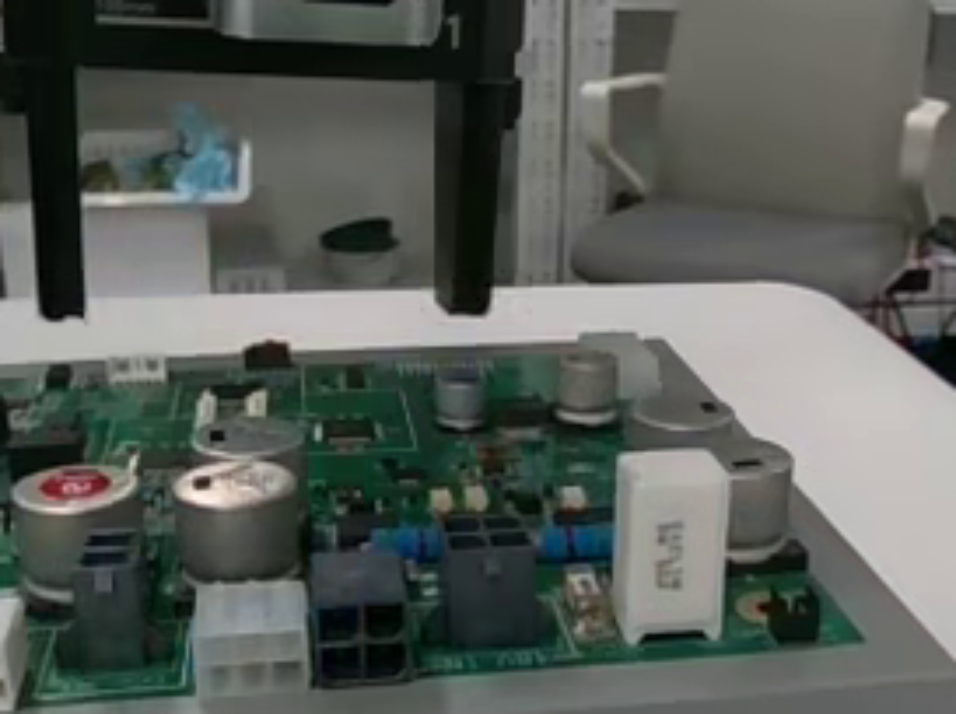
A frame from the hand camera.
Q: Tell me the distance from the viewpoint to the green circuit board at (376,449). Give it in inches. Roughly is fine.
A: 10 inches.
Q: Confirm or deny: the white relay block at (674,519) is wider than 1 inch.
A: No.
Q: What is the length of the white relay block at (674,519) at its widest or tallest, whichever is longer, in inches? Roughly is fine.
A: 1 inch.
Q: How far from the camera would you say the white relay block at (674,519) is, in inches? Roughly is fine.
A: 7 inches.
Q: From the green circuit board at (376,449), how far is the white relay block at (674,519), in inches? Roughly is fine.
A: 3 inches.
